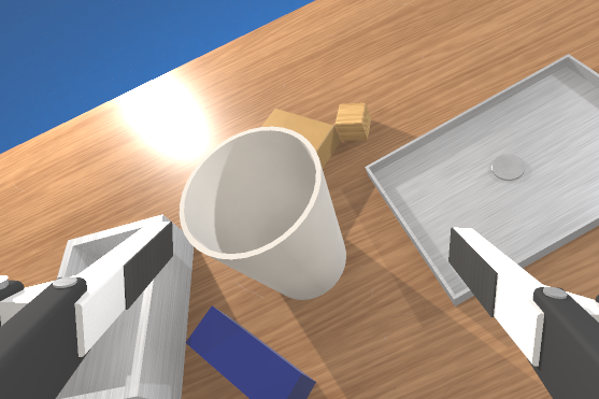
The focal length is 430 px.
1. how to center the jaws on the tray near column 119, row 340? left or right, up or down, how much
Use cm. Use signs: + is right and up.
-14.6, -13.7
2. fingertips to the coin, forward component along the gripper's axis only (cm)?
16.2
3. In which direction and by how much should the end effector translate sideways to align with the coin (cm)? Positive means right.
13.9
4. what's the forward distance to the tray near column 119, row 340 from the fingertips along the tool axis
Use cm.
15.9
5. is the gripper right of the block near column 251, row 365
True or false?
True.
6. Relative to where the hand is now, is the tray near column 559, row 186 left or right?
right
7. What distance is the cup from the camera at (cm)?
30.8
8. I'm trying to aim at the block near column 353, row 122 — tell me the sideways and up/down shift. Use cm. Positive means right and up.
3.3, 2.4
